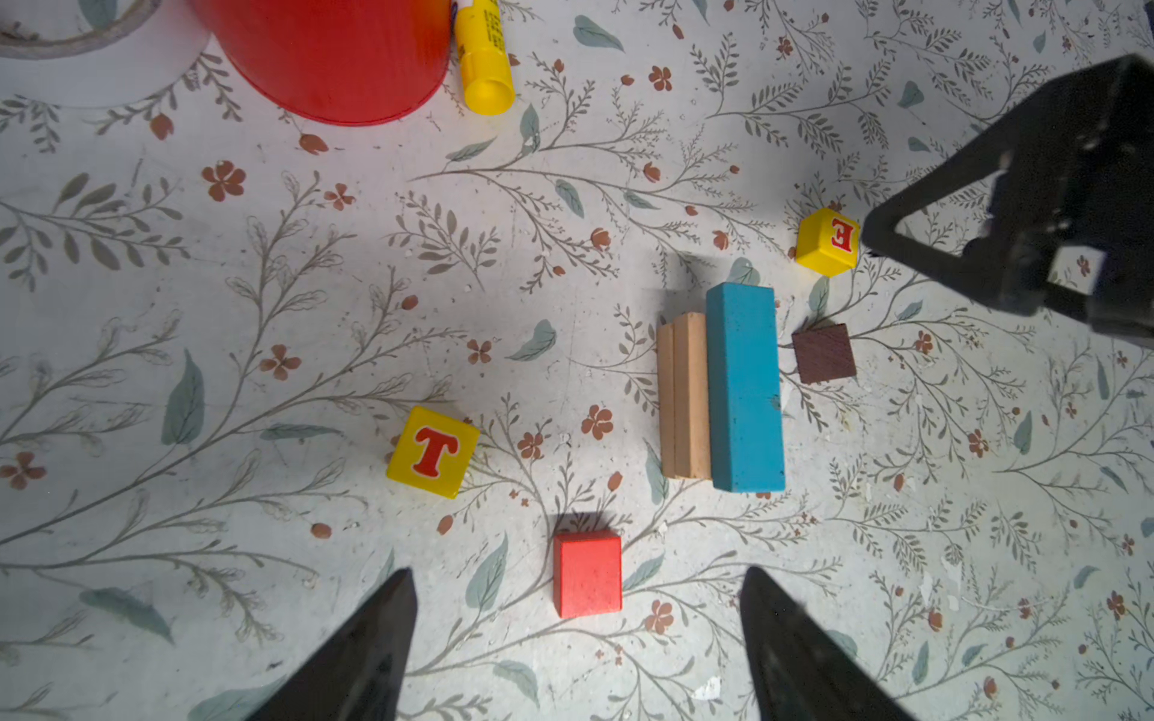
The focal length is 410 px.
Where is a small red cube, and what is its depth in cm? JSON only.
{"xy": [586, 554], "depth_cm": 18.5}
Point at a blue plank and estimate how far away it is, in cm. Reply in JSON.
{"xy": [747, 449], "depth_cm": 18.1}
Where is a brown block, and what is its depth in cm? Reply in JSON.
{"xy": [823, 351], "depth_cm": 24.2}
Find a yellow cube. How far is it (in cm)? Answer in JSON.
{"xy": [439, 441], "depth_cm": 16.9}
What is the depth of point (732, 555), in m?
0.220
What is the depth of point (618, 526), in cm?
20.6
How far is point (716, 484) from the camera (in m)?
0.185
